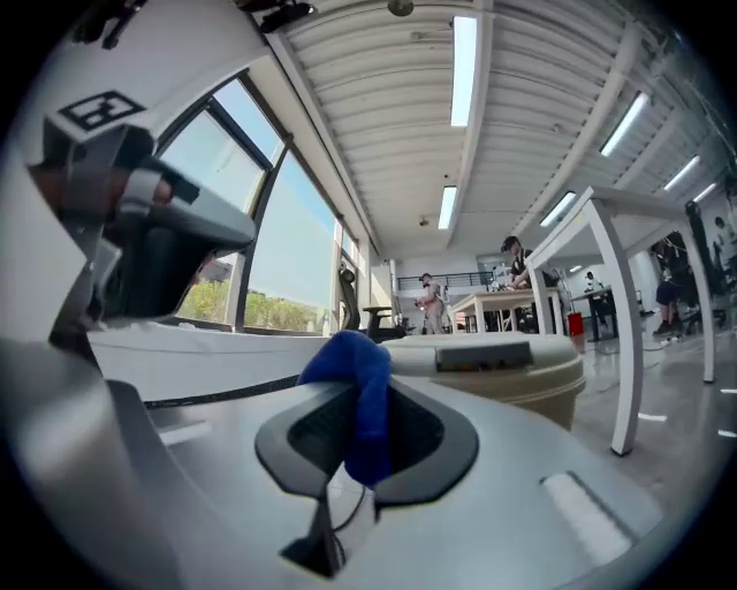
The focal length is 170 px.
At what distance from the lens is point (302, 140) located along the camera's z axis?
161.0cm

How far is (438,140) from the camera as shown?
182.5 centimetres

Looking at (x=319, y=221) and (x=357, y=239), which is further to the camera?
(x=357, y=239)

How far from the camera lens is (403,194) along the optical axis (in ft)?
9.482

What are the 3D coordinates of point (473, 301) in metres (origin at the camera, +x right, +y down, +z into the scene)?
(0.942, 0.103, 1.496)

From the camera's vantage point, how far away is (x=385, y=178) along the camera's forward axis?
2546 millimetres

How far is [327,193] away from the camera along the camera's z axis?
252.5 cm

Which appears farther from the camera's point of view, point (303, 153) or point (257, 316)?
point (303, 153)

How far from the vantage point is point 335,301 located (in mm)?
2605

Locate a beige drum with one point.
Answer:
(507, 375)

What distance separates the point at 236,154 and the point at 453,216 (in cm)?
351.2

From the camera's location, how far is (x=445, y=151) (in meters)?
1.988

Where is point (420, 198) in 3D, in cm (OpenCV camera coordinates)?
(89.3, -171.3, 298.1)

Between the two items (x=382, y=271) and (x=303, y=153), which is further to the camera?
(x=382, y=271)

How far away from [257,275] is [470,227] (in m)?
4.357

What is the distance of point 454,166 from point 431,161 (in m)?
0.386

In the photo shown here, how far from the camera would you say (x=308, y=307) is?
1.987 metres

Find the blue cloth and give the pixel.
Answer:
[370, 406]

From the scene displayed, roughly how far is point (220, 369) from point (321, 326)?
1588 mm
